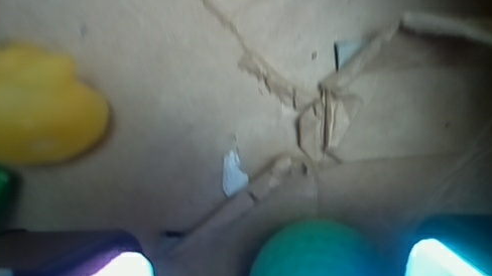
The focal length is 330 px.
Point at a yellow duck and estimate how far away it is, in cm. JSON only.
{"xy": [24, 110], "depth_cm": 7.2}
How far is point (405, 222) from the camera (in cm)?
10.8
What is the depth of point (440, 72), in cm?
10.5
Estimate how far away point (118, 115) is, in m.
0.095
